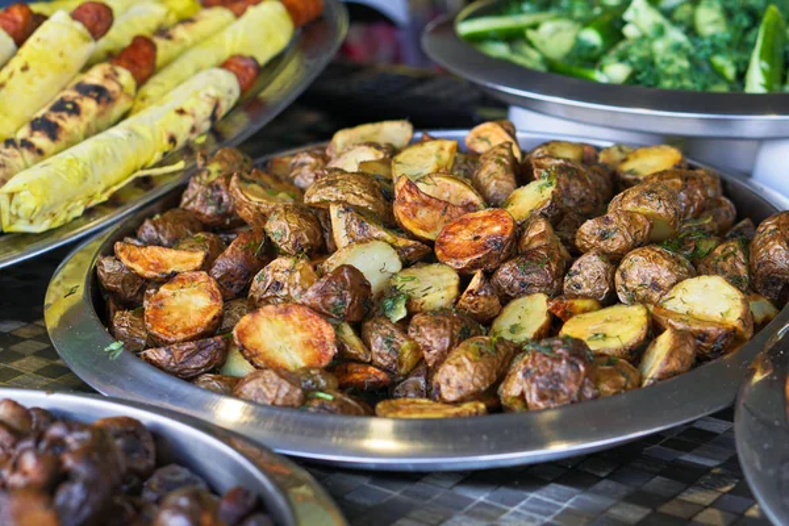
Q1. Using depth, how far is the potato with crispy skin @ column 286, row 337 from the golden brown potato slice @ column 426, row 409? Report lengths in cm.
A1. Approximately 8.8 cm

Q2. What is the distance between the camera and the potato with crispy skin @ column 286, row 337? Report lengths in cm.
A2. Approximately 74.2 cm

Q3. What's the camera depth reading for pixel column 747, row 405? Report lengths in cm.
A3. Approximately 68.7 cm

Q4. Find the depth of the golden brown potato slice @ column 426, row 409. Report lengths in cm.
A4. Approximately 70.7 cm

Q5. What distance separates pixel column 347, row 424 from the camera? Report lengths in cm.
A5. Approximately 69.1 cm

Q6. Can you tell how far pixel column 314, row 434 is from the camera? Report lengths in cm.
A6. Approximately 68.9 cm

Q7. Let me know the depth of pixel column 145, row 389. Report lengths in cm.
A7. Approximately 73.7 cm

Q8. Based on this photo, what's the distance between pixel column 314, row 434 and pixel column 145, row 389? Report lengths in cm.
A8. Approximately 10.5 cm

